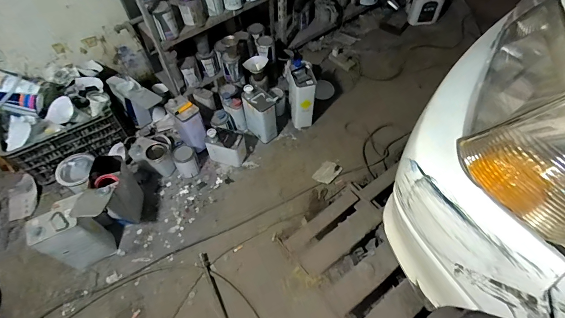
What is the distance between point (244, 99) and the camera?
5.277 ft

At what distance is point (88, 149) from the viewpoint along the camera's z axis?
5.290 feet

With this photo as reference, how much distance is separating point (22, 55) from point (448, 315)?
2.21 m

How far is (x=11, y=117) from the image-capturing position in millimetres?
1469

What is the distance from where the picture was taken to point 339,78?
205.7 cm

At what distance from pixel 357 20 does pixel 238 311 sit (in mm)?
2145

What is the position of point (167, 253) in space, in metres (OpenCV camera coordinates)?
(-0.514, 0.423, 1.386)

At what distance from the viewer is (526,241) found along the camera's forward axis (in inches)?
21.94

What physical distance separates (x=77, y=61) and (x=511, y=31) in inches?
74.35

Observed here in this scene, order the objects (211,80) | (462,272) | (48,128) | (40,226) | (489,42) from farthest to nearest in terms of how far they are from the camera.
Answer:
(211,80)
(48,128)
(40,226)
(489,42)
(462,272)

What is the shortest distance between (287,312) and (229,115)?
3.365 ft

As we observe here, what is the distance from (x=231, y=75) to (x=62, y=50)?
86.3cm

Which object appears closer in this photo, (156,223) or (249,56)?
(156,223)

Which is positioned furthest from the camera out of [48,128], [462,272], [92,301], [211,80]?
[211,80]

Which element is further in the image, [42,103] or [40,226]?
[42,103]

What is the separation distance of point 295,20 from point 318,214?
136.1 centimetres

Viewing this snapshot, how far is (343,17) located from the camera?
7.479ft

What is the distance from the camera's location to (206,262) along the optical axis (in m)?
1.33

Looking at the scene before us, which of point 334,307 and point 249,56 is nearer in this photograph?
point 334,307

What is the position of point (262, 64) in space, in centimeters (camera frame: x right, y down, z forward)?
(-11.5, -54.6, 177.9)

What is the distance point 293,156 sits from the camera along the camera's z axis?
169.3cm

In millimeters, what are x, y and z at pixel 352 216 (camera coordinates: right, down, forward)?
(322, 267, 1426)

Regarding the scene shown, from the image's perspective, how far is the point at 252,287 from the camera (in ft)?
4.17
